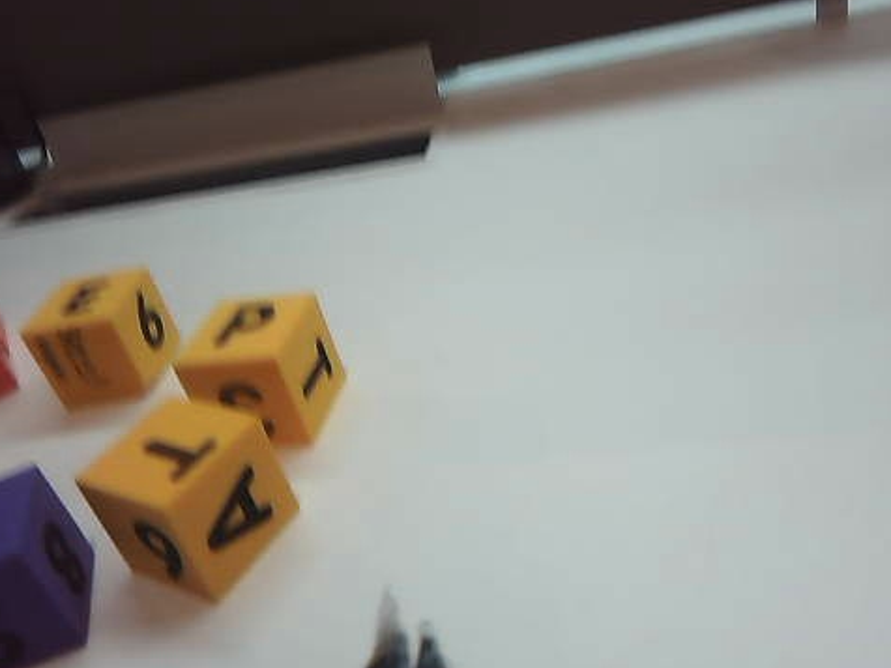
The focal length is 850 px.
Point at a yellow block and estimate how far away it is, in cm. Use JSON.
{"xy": [189, 493], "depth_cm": 30.5}
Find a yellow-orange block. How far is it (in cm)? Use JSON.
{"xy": [102, 337], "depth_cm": 43.3}
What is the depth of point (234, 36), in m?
0.73
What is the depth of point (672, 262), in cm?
44.8
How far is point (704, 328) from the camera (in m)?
0.40
